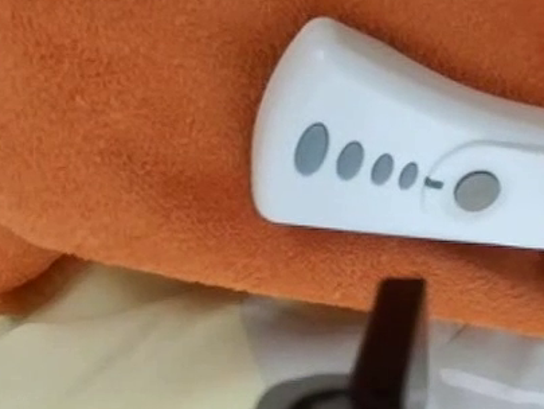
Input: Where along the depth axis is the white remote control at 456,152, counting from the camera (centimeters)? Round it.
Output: Estimated at 29 cm.
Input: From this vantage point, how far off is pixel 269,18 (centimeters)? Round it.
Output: Close to 29 cm.
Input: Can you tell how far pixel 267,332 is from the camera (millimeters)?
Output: Maybe 347 mm.
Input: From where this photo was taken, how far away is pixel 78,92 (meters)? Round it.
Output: Pixel 78,92 sits about 0.30 m away.
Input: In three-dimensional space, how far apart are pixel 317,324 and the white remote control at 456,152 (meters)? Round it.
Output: About 0.09 m, straight-line.
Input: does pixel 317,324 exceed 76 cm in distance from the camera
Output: no
